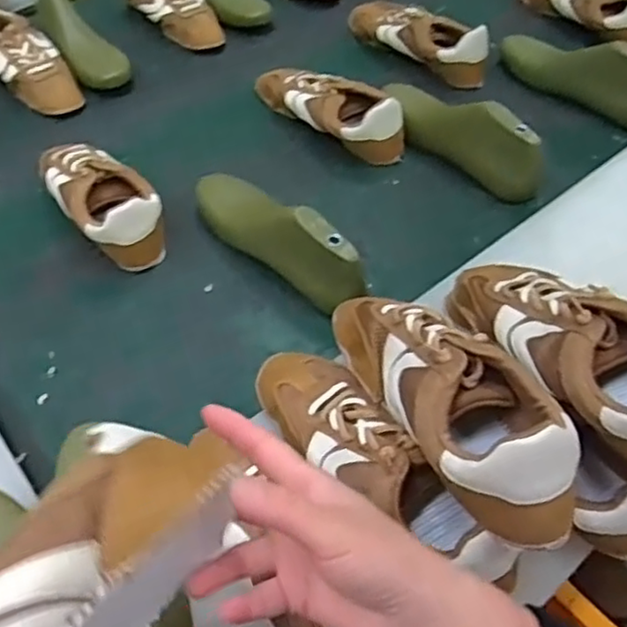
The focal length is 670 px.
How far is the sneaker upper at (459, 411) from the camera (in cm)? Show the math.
Opposite edges: (365, 296), (564, 542)
Actual span ≈ 22.2 cm
Span in pixels = √((564 − 365)² + (542 − 296)²) = 316 px
Distance from the camera = focal length × actual span ÷ span in pixels = 670 × 22.2 ÷ 316 = 47.1 cm
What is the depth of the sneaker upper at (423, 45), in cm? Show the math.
Opposite edges: (347, 20), (487, 58)
Actual span ≈ 21.5 cm
Span in pixels = √((487 − 347)² + (58 − 20)²) = 145 px
Distance from the camera = focal length × actual span ÷ span in pixels = 670 × 21.5 ÷ 145 = 99.3 cm
